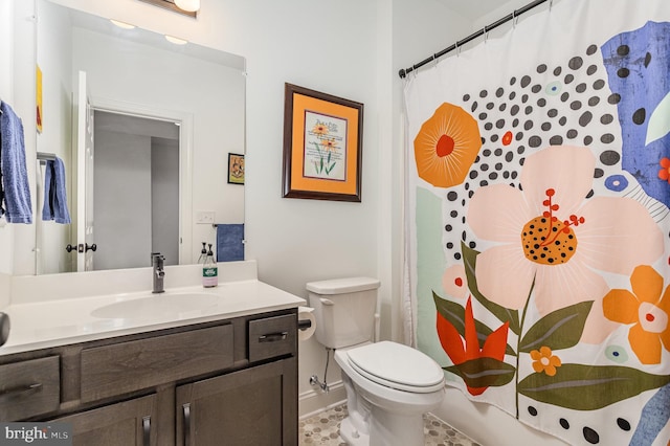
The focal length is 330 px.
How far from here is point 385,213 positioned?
85.4 inches

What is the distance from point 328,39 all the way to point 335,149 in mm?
657

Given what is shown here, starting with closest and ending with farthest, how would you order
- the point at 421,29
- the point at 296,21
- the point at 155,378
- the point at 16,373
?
the point at 16,373 < the point at 155,378 < the point at 296,21 < the point at 421,29

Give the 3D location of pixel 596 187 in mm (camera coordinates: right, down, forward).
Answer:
(1002, -134, 1272)

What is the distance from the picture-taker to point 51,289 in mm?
1269

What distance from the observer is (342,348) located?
182 centimetres

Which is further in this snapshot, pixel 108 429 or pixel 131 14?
pixel 131 14

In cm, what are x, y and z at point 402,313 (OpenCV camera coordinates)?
(44, 59, 215)

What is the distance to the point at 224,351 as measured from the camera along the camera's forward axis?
114cm

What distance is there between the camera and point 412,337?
2.04 meters

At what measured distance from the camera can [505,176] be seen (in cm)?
158

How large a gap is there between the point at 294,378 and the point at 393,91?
5.68ft

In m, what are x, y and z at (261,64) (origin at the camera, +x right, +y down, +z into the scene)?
(-0.39, -0.84, 1.75)

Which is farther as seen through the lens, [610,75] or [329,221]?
[329,221]

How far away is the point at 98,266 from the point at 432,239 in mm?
1634

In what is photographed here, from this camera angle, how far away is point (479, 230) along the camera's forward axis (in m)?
1.68

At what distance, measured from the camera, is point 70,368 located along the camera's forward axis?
35.8 inches

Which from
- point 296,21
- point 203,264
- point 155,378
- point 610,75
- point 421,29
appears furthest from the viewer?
point 421,29

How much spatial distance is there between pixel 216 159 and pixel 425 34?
65.3 inches

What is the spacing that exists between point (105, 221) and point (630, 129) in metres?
2.06

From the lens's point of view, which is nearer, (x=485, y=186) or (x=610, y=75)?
(x=610, y=75)

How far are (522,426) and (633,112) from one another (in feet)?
4.52

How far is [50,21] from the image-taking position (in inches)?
51.9
